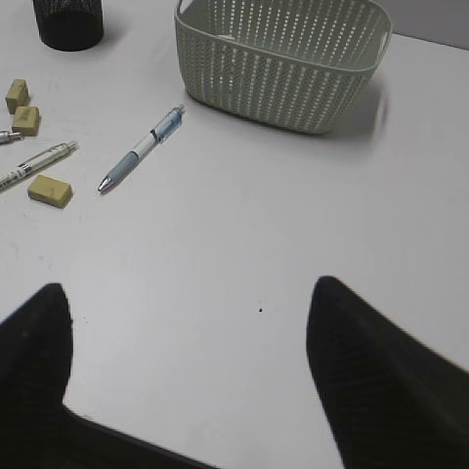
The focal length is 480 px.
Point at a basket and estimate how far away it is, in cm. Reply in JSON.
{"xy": [285, 63], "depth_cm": 44.0}
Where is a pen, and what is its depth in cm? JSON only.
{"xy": [62, 150], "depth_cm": 46.1}
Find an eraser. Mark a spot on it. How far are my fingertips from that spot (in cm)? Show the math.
Where the fingertips would meet: at (192, 316), depth ~ 12.1 cm
Eraser: at (51, 191), depth ~ 42.3 cm
Forward = object depth - fingertip depth = 42.3 - 12.1 = 30.2 cm
Right of the fingertips ~ -12.8 cm
Down from the fingertips ~ -4.8 cm
Distance = sqrt(forward**2 + right**2 + down**2) = sqrt(30.2**2 + (-12.8)**2 + (-4.8)**2) = 33.1 cm
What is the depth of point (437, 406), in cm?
6.8
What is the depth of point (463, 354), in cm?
36.6
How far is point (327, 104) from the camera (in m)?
0.465
